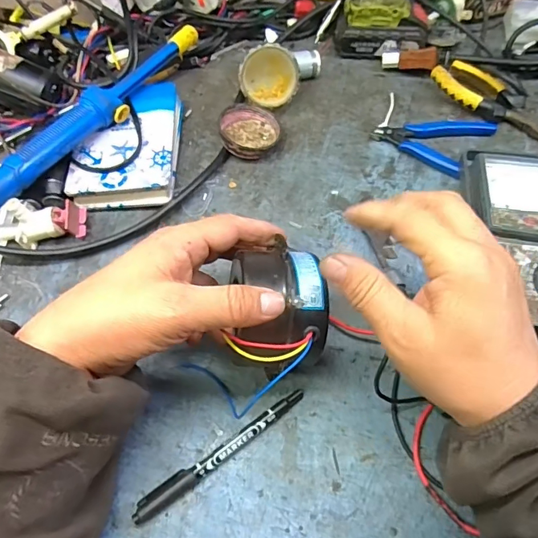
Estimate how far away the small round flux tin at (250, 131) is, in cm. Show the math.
Opposite edges: (219, 131), (280, 131)
Real span parallel to the image plane: about 6.3 cm
Apparent span = 280 - 219 = 61 px
Focal length: about 460 px
Depth = focal length * real span / apparent span = 460 * 6.3 / 61 = 47.5 cm
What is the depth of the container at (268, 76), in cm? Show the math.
Opposite edges: (268, 44), (268, 109)
Real span parallel to the image plane: about 6.9 cm
Apparent span = 109 - 44 = 65 px
Depth = focal length * real span / apparent span = 460 * 6.9 / 65 = 48.8 cm
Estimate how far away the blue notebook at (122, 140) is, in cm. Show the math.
Opposite edges: (145, 86), (145, 207)
Real span parallel to the image plane: about 12.1 cm
Apparent span = 207 - 86 = 121 px
Depth = focal length * real span / apparent span = 460 * 12.1 / 121 = 46.0 cm
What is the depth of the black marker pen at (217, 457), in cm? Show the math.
Opposite edges: (132, 518), (303, 393)
Real span parallel to the image plane: about 14.8 cm
Apparent span = sqrt((303 - 132)^2 + (518 - 393)^2) = 212 px
Depth = focal length * real span / apparent span = 460 * 14.8 / 212 = 32.1 cm
